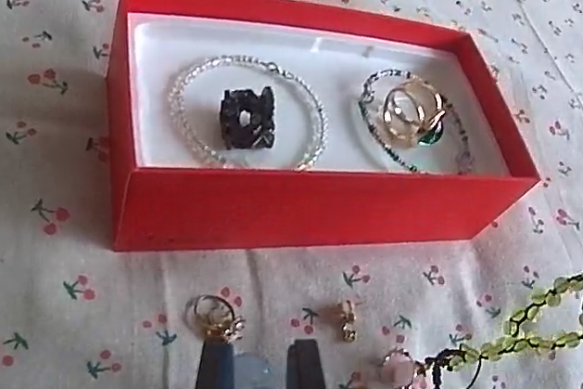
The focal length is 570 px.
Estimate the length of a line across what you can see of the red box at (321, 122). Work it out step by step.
Actual size ≈ 10.9 cm
Edge pixels: (319, 4), (325, 246)
Apparent size = √((325 − 319)² + (246 − 4)²) = 242 px
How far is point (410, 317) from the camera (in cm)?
24.0
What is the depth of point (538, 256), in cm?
27.7
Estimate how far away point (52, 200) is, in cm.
21.5
